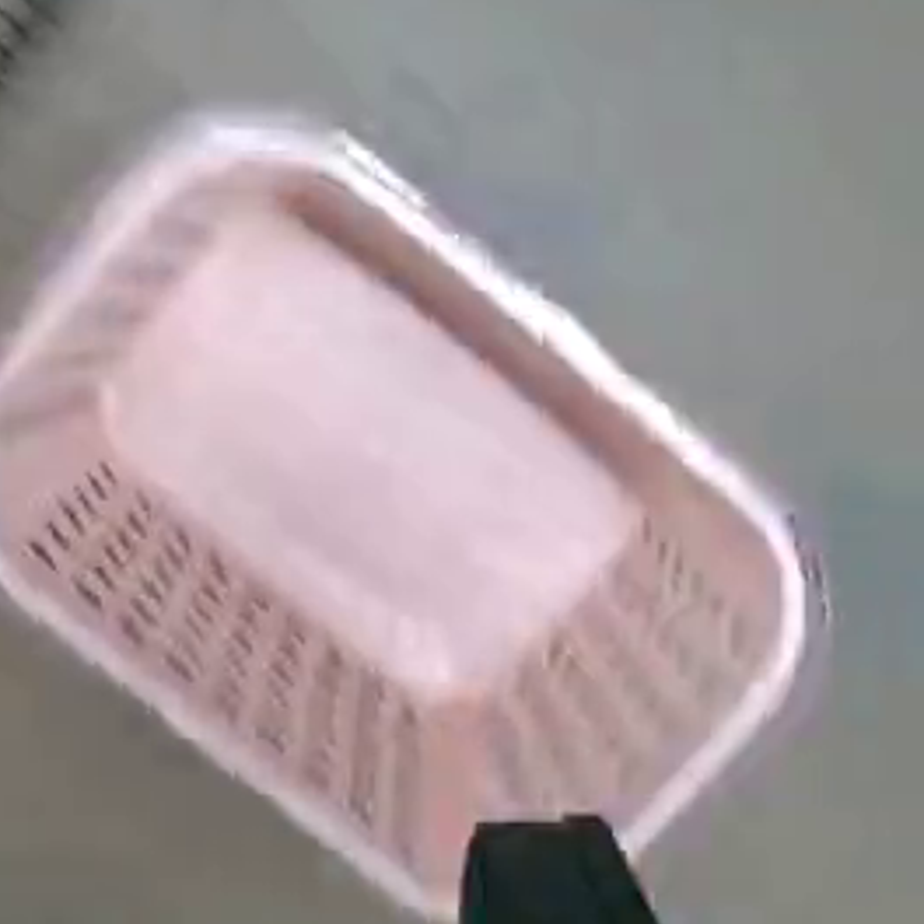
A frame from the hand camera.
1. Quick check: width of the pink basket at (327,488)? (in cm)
~20 cm
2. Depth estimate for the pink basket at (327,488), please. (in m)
~0.63 m
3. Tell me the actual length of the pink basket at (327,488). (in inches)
~11 in
